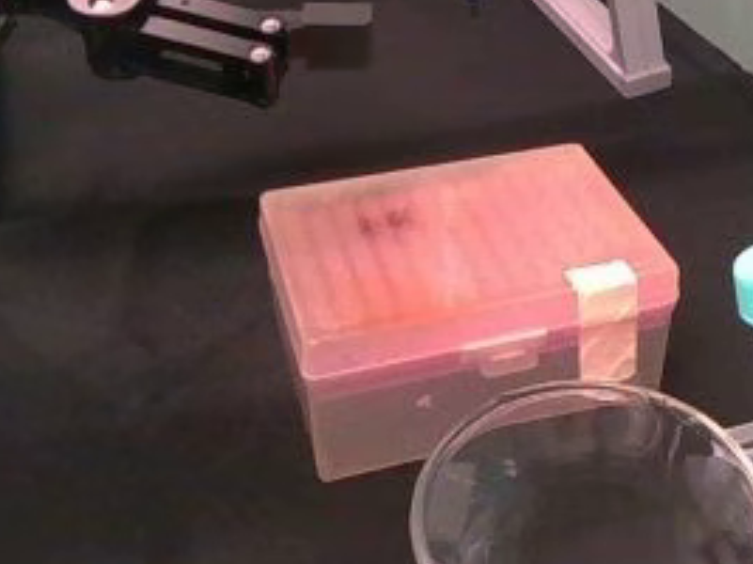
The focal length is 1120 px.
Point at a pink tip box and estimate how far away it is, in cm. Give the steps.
Position in the image: (441, 289)
Opposite edges: (286, 339), (665, 248)
Size in the image = sqrt((665 - 286)^2 + (339 - 248)^2) = 390 px
True size: about 12.0 cm
Depth = focal length * true size / size in the image = 1120 * 12.0 / 390 = 34.5 cm
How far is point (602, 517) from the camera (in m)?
0.153
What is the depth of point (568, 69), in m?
0.571
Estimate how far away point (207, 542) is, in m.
0.309
